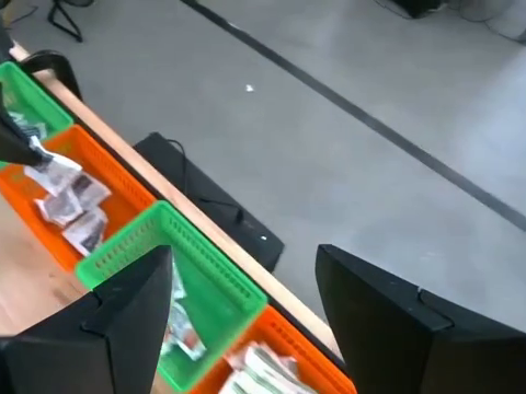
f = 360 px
Determine if the end effector, advanced 48 centimetres along its pointing direction, would still be short of the orange basket located at (x=73, y=143). no
How far is the green basket located at (x=225, y=302) in front of your fingers, counting only the direction they point (centimetres)? Use a full sentence. Along the tool axis, the green basket located at (x=225, y=302) sits beyond the tool tip by 21.8 centimetres.
Tell me the up/down offset of the green basket located at (x=225, y=302) relative to the end effector's line of sight in the wrist image. Answer in centimetres. Use a full sentence. In the tool frame, the up-or-down offset from the tool line to the green basket located at (x=225, y=302) is 18.1 centimetres down.
Is the orange basket located at (x=73, y=143) left or right of the robot hand? Use a full sentence. Horizontally, the orange basket located at (x=73, y=143) is offset from the gripper to the left.
State whether the small white packet located at (x=83, y=233) appears left or right of the gripper. Use a full sentence. With respect to the fingers, the small white packet located at (x=83, y=233) is located on the left.
